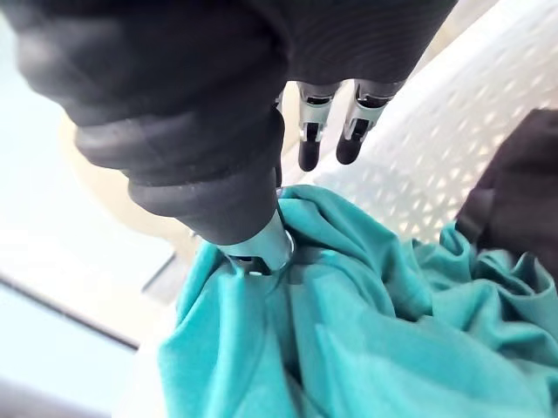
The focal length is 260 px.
### In terms of distance from the camera, does the perforated wall at x=453, y=112 exceed the bunched teal cloth at x=348, y=331?
Options: Yes | No
Yes

### In terms of distance from the camera, does the point at x=523, y=42 exceed the point at x=510, y=238?
Options: No | Yes
Yes

### In terms of distance from the camera, does the point at x=514, y=272 exceed the point at x=254, y=182?
Options: No | Yes
Yes

### In terms of distance from the camera, does the point at x=308, y=192 exceed the point at x=53, y=70?
Options: No | Yes
Yes

### Looking at this photo, what's the depth of the point at x=159, y=185?
Options: 0.132 meters | 0.067 meters
0.067 meters

### Estimate how far the bunched teal cloth at x=348, y=331 lies from the perforated wall at x=453, y=112 in the physical scene.
Options: 0.060 meters | 0.105 meters | 0.183 meters
0.183 meters

### Find the real distance, not the image one, between the point at x=159, y=185 and the point at x=523, y=42.
Options: 0.262 meters | 0.135 meters
0.262 meters

